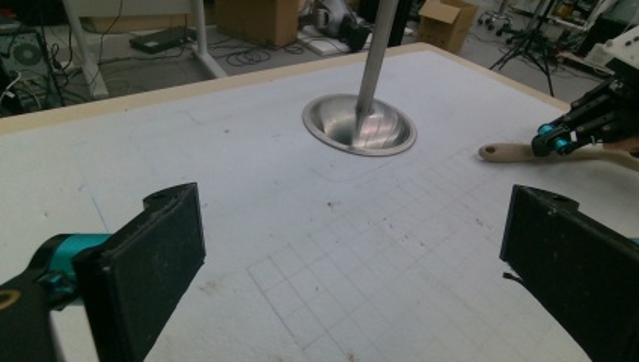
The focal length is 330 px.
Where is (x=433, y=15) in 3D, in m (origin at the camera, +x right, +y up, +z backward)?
(0.869, 1.266, -2.494)

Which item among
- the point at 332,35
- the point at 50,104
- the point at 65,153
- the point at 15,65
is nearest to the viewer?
the point at 65,153

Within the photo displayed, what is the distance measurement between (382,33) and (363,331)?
0.294 m

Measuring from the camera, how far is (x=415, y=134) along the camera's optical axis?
421 millimetres

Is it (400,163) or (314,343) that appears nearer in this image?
(314,343)

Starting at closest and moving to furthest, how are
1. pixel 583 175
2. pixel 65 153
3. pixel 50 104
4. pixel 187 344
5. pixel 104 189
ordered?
pixel 187 344
pixel 104 189
pixel 65 153
pixel 583 175
pixel 50 104

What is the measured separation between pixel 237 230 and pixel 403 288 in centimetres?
14.1

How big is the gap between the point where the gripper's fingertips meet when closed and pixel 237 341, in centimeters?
14.6

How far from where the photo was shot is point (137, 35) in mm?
2079

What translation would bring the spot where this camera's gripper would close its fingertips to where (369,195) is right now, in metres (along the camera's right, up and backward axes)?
(0.040, -0.007, -0.212)

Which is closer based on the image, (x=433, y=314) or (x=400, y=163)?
(x=433, y=314)

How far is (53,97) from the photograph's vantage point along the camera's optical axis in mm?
1345

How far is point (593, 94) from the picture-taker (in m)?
0.366

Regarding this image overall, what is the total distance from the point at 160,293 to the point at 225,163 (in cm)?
27.5

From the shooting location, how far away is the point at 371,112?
1.437ft

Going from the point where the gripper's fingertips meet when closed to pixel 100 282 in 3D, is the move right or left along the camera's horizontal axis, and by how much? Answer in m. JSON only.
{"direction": "left", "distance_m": 0.047}

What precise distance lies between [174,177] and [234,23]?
2279 millimetres

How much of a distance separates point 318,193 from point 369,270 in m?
0.092

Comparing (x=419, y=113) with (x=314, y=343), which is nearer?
(x=314, y=343)

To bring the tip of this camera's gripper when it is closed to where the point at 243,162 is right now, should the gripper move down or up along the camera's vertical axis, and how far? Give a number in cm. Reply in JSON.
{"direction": "up", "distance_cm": 2.7}

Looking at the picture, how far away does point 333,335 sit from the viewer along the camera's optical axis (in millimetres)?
217

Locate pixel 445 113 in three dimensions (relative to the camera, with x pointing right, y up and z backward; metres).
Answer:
(0.186, 0.099, -0.483)

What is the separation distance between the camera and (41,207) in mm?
263

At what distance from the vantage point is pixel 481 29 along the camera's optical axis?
3499mm

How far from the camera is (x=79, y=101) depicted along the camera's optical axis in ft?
4.758

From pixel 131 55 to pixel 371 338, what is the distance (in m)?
2.206

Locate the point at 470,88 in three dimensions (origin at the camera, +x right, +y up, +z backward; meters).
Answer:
(0.267, 0.164, -0.575)
